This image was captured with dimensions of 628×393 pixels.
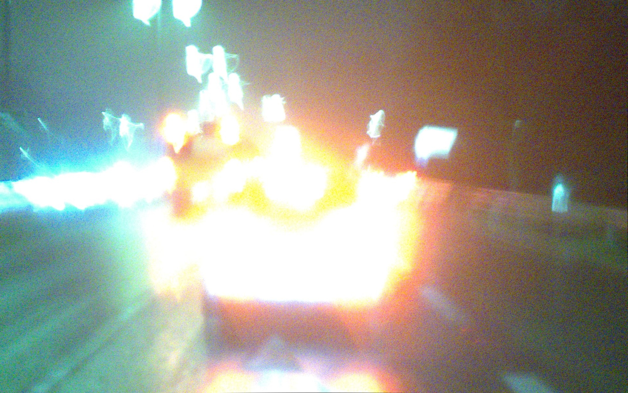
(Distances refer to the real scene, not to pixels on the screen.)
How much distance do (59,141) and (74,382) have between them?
20192mm

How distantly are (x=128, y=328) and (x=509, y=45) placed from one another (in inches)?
961

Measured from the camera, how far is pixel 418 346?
9.65m

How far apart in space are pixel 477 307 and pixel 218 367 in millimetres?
4594

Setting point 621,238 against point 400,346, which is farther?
point 621,238

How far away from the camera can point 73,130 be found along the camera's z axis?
1081 inches

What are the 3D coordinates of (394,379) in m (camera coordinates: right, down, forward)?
(0.61, 1.37, 8.27)

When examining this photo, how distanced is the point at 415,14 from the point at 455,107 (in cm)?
1870

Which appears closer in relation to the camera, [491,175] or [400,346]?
[400,346]

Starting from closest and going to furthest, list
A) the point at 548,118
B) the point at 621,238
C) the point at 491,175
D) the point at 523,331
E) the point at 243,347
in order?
the point at 243,347, the point at 523,331, the point at 621,238, the point at 548,118, the point at 491,175

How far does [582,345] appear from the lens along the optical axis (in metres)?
10.1

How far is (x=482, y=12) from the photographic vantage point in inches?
1289

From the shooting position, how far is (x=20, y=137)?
27.2 metres

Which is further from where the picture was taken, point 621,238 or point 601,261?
point 621,238

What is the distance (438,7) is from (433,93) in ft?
62.6

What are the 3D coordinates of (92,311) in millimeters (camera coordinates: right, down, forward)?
(-2350, 1264, 11991)

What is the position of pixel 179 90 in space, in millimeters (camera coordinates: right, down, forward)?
(-6794, -5161, 57390)

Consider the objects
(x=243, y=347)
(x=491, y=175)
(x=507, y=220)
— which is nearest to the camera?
(x=243, y=347)

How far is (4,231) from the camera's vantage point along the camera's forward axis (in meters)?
23.6

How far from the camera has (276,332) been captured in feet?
32.4

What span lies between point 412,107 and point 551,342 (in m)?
44.7

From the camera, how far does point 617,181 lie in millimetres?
33051

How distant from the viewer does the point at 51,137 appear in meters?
27.5
